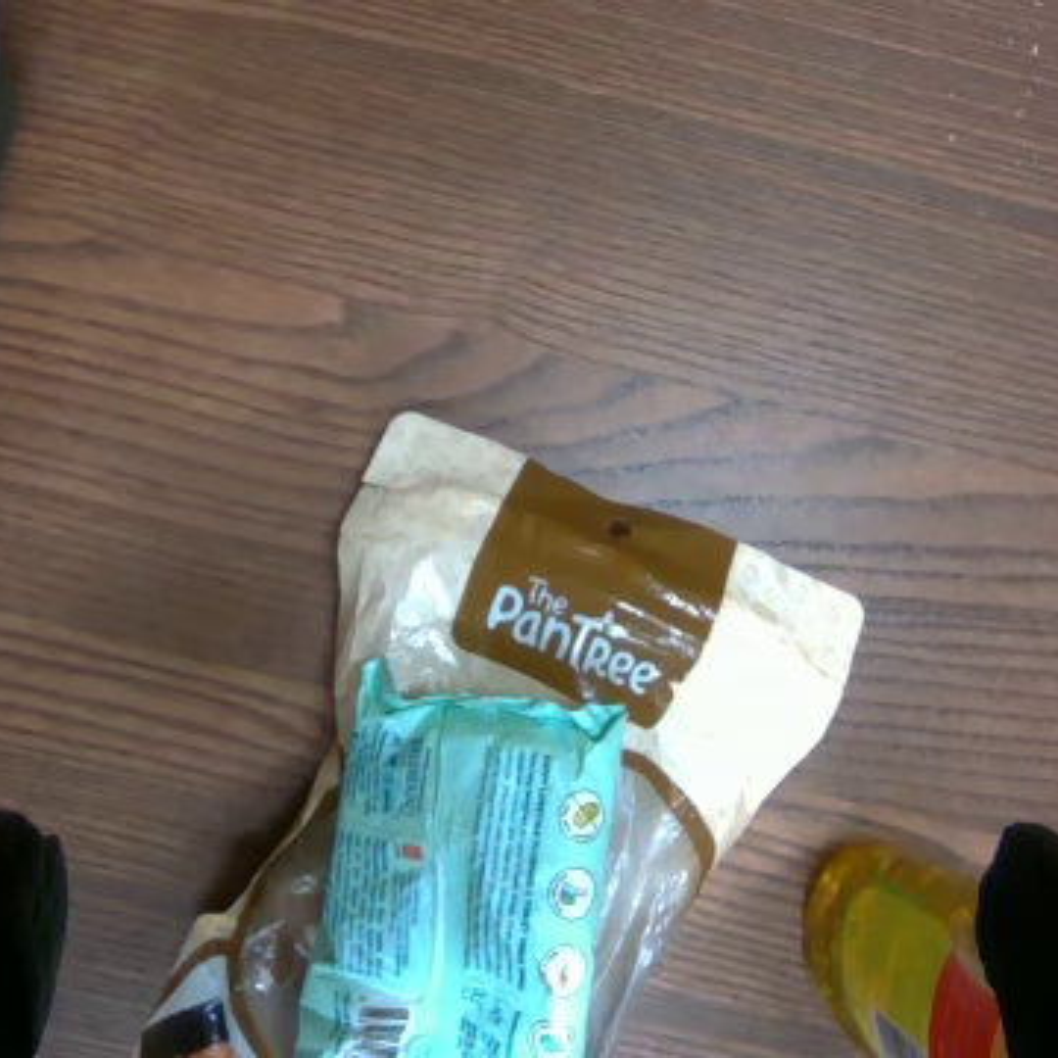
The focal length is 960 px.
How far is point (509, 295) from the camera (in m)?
0.311
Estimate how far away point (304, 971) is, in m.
0.255
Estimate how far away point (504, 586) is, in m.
0.271
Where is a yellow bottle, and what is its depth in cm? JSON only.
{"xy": [891, 944], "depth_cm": 25.5}
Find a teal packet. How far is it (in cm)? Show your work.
Pixel: (465, 891)
Edge pixels: (334, 857), (602, 894)
Size in pixels = sqrt((602 - 334)^2 + (894 - 857)^2) = 271 px
Real size: about 7.0 cm
Depth = focal length * real size / size in pixels = 960 * 7.0 / 271 = 24.8 cm
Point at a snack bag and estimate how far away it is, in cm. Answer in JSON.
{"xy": [545, 592], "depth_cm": 26.9}
